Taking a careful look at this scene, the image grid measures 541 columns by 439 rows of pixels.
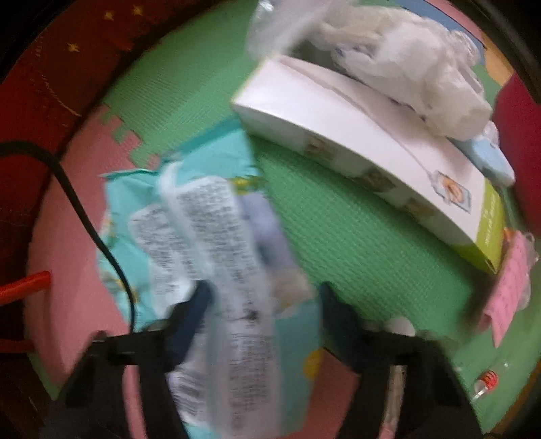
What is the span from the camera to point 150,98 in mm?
157

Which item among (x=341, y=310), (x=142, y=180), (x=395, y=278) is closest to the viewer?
(x=341, y=310)

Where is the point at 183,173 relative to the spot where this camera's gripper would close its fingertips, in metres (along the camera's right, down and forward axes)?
(-0.054, -0.074, 0.001)

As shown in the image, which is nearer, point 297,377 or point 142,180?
point 297,377

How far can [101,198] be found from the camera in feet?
0.507

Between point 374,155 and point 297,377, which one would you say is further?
point 297,377

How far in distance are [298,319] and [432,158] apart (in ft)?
0.398

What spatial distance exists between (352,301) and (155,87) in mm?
264

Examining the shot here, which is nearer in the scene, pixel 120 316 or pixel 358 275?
pixel 358 275

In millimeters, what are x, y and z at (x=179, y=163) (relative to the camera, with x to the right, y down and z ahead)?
(-60, -49, 136)

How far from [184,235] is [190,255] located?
0.044 ft

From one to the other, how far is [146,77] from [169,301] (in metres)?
0.243

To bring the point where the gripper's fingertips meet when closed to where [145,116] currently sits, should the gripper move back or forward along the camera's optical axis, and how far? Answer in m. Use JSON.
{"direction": "forward", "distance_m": 0.024}

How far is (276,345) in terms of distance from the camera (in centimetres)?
11.8

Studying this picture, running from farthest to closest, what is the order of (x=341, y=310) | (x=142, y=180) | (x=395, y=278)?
1. (x=142, y=180)
2. (x=395, y=278)
3. (x=341, y=310)

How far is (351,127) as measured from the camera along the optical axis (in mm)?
85

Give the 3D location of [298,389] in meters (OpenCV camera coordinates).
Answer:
(0.025, 0.112, 0.113)

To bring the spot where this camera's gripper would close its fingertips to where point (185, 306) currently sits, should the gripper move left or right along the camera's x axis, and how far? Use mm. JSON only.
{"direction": "left", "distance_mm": 36}

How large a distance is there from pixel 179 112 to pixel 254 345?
7.52 inches

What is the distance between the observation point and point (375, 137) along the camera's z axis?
82 mm

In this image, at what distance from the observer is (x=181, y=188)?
0.421 feet

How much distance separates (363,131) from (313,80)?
40 mm

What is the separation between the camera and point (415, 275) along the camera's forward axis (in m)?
0.111

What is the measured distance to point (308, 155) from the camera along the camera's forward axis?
12.2cm

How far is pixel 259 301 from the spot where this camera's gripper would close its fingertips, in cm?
1.3

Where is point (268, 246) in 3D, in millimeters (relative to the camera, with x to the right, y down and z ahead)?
(4, 9, 123)

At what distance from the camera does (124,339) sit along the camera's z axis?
2.43 inches
